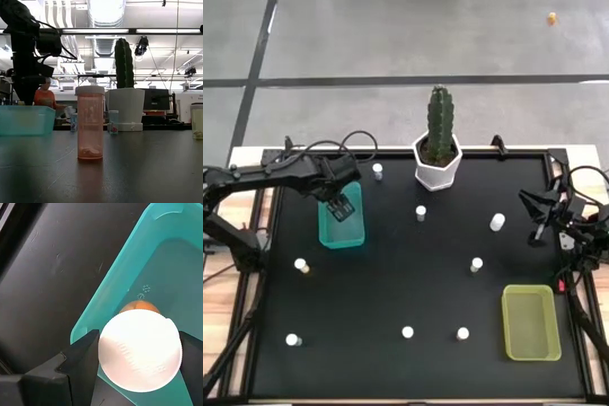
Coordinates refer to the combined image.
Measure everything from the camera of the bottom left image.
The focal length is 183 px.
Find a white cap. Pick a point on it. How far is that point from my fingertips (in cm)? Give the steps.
Where the fingertips would meet: at (138, 338), depth ≈ 11.0 cm
White cap: at (140, 350), depth ≈ 9.2 cm
Forward = object depth - fingertip depth = 9.2 - 11.0 = -1.8 cm
Right of the fingertips ≈ -0.1 cm
Down from the fingertips ≈ 0.3 cm
Straight-line distance = √(forward² + right² + down²) = √((-1.8)² + (-0.1)² + 0.3²) = 1.8 cm
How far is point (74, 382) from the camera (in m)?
0.063
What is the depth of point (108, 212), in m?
0.173
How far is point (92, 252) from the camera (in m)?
0.183
